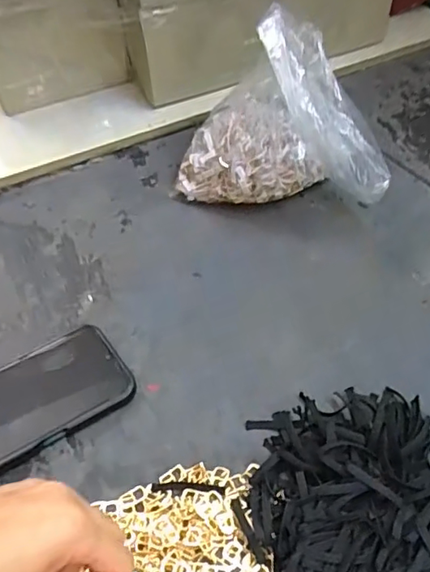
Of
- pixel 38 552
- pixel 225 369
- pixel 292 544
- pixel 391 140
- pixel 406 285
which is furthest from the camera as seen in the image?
pixel 391 140

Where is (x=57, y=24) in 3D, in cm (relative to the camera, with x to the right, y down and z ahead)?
(-14.9, -24.4, 58.2)

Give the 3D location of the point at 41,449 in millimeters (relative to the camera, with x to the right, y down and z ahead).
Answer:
(-121, 117, 385)

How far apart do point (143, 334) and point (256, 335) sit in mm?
91

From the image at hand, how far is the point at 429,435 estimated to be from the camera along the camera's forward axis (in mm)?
375

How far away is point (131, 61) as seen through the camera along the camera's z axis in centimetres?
61.1

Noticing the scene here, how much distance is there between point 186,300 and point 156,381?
80 mm

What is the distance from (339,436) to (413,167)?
1.095ft

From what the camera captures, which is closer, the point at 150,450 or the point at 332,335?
the point at 150,450

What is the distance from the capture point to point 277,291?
46.5cm

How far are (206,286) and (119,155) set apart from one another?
0.669 ft

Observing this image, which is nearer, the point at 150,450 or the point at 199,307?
the point at 150,450

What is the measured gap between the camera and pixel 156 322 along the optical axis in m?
0.45

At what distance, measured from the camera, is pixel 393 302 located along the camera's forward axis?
45.9cm

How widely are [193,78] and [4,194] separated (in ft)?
0.76

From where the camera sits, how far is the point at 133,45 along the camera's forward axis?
23.13 inches

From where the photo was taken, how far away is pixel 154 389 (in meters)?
0.41

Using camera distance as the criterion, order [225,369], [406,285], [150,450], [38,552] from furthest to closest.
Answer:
1. [406,285]
2. [225,369]
3. [150,450]
4. [38,552]

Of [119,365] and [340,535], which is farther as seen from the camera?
[119,365]

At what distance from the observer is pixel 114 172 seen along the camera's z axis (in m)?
0.59

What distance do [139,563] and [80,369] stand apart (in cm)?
15.4

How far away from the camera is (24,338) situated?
0.46 m

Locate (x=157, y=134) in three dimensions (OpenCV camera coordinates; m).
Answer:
(-0.058, -0.153, 0.614)
